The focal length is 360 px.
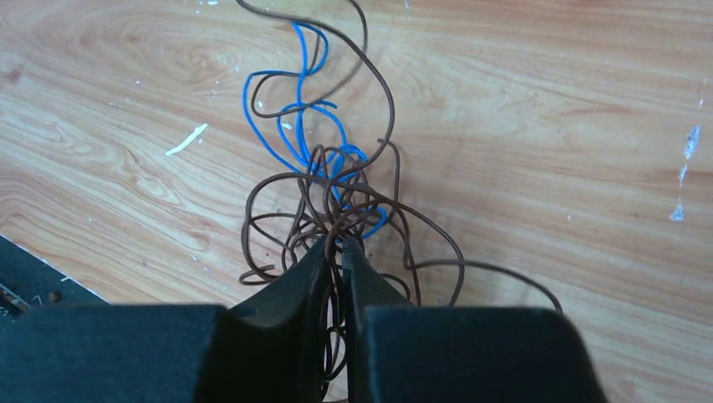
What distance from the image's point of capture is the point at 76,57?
0.947 ft

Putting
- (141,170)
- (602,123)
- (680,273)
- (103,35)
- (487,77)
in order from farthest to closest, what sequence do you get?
(103,35)
(141,170)
(487,77)
(602,123)
(680,273)

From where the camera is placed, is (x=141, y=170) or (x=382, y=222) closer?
(x=382, y=222)

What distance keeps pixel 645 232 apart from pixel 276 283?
0.492 ft

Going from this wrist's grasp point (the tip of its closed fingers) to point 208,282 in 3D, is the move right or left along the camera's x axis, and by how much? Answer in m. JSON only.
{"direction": "left", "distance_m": 0.075}

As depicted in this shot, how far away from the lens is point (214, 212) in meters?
0.212

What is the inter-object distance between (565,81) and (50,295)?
35.3cm

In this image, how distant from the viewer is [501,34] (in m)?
0.187

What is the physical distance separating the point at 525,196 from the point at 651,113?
0.065 metres

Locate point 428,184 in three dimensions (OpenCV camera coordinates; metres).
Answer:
(0.037, -0.007, 0.179)

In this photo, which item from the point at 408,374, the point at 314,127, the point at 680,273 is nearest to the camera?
the point at 408,374

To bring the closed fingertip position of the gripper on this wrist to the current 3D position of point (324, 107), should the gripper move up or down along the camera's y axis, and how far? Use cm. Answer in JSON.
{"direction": "up", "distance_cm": 7.3}

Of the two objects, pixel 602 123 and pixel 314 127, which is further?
pixel 314 127

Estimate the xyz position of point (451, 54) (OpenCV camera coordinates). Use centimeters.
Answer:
(5.2, -7.7, 19.3)

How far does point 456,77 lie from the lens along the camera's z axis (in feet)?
0.619

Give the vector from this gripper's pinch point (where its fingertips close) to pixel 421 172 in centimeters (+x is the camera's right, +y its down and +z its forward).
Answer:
(4.0, -3.3, 3.2)

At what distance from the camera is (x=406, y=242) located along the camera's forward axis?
17.3 centimetres

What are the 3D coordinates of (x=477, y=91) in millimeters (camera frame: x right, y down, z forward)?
(64, -55, 183)

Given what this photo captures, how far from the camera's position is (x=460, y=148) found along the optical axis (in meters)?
0.179

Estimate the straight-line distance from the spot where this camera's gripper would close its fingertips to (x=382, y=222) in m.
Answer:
0.035

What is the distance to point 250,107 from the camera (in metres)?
0.223

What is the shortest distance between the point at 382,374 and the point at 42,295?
32.9cm

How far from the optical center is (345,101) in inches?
8.05

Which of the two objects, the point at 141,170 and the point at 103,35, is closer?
the point at 141,170

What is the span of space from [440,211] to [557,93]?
0.079m

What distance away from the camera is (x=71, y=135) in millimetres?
266

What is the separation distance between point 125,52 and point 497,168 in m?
0.279
